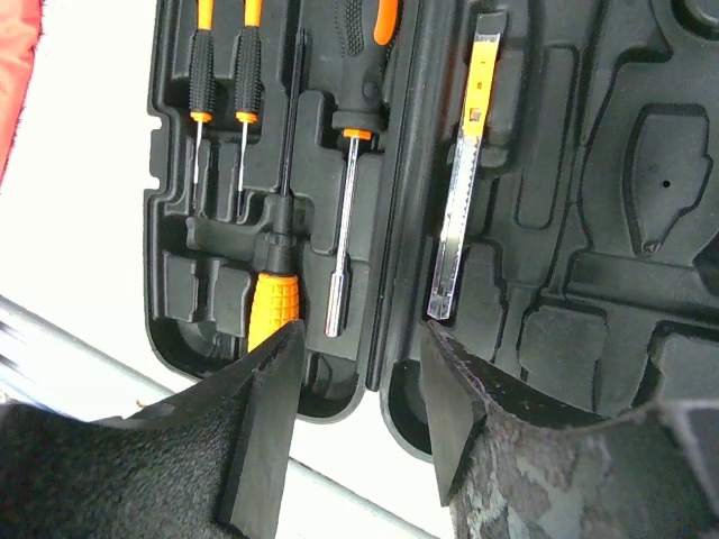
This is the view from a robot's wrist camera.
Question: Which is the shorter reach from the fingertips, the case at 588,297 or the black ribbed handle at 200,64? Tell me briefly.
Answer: closer: the case

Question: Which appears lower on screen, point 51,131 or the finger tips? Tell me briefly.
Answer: The finger tips are lower in the shot.

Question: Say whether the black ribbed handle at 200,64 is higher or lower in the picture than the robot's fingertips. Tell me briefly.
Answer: In the picture, the black ribbed handle at 200,64 appears higher than the robot's fingertips.

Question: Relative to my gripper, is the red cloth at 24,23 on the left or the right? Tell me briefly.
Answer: Left, I think.

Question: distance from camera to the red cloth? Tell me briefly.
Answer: It's about 0.297 m away.

